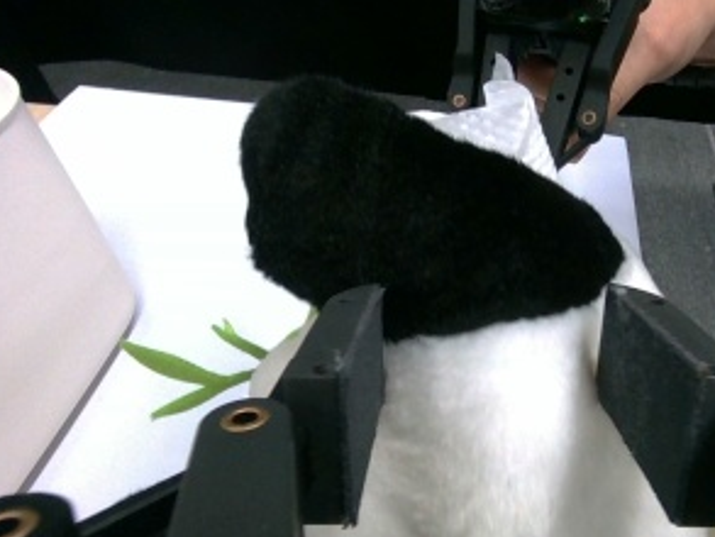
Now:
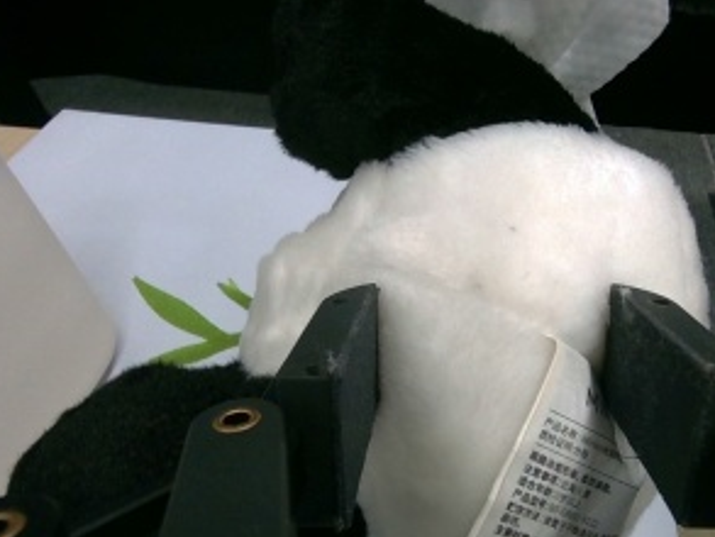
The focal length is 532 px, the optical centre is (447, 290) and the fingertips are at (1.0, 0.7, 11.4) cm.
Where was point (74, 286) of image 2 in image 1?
[97, 248]
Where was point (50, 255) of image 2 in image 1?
[75, 215]
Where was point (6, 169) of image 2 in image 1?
[37, 129]
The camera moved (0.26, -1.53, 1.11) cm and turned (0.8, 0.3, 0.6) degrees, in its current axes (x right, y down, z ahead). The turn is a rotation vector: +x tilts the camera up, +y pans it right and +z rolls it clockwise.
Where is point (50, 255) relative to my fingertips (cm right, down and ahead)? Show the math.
Same point in image 1: (75, 215)
Lens distortion: small
With the camera's turn undone = (75, 215) rotated by (-0.8, -0.3, -0.6) degrees = (71, 226)
Shift in y = 226 - 255 = -29 px
Pixels from centre = 226 - 290 = -64 px
Depth = (focal length * move down - pixels from centre * move ahead) / shift = (532 * (-1.53) - (-64) * 1.11) / (-29) = (-813.96 - (-71.04)) / (-29) = -742.92 / (-29) = 25.6 cm
Right of the camera ≈ -19.4 cm
Down from the camera ≈ -1.7 cm
Offset = (right, down, depth) - fingertips = (-19.4, -1.7, 25.6) - (1.0, 0.7, 11.4) = (-20.4, -2.4, 14.2) cm
Between the fingers? no
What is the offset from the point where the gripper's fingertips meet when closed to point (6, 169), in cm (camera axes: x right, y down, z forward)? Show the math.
Same point in image 1: (37, 129)
Lens distortion: small
With the camera's turn undone = (37, 129) rotated by (-0.8, -0.3, -0.6) degrees = (33, 141)
Shift in y = 141 - 169 = -28 px
Pixels from centre = 141 - 290 = -149 px
Depth = (focal length * move down - pixels from centre * move ahead) / shift = (532 * (-1.53) - (-149) * 1.11) / (-28) = (-813.96 - (-165.39)) / (-28) = -648.57 / (-28) = 23.2 cm
Right of the camera ≈ -19.5 cm
Down from the camera ≈ -5.3 cm
Offset = (right, down, depth) - fingertips = (-19.5, -5.3, 23.2) - (1.0, 0.7, 11.4) = (-20.5, -6.0, 11.8) cm
Between the fingers? no
